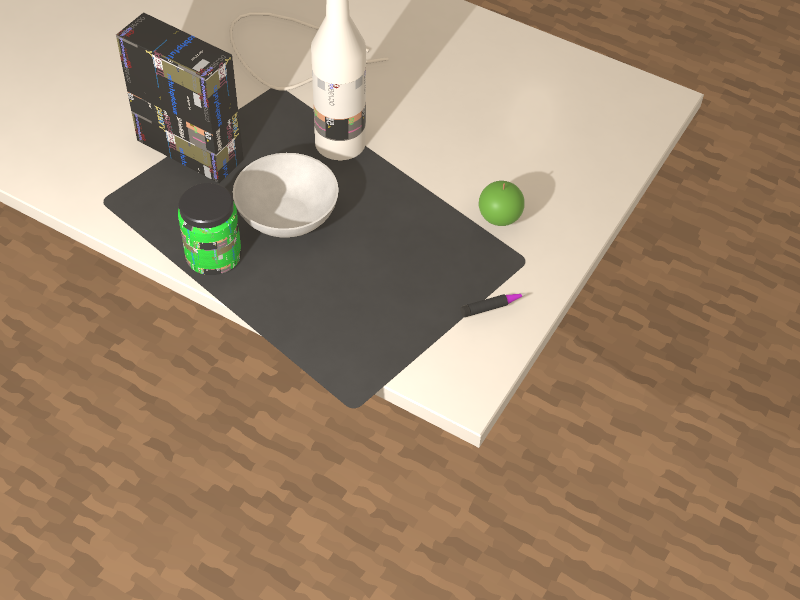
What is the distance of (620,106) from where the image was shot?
6.258 ft

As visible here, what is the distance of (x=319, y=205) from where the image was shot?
1.75 m

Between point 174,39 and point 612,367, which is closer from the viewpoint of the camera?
point 174,39

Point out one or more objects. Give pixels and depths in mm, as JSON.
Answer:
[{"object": "jar", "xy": [209, 229], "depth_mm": 1606}, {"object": "marker", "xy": [489, 304], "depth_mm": 1643}]

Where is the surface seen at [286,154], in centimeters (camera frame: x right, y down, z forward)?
(-16.3, -20.8, 175.6)

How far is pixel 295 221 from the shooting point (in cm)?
174.0

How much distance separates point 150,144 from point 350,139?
300 mm

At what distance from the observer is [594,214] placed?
5.798ft

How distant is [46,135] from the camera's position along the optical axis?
183.9cm

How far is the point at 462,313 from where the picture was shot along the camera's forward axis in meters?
1.64

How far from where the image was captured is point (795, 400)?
268.5cm

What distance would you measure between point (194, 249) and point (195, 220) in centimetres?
5.7

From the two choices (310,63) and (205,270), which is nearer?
(205,270)

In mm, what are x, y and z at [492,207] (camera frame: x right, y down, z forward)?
(129, -129, 1708)

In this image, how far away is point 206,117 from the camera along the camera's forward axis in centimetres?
168.7

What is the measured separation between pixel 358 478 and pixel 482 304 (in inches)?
38.94

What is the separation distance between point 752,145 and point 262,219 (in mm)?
1830
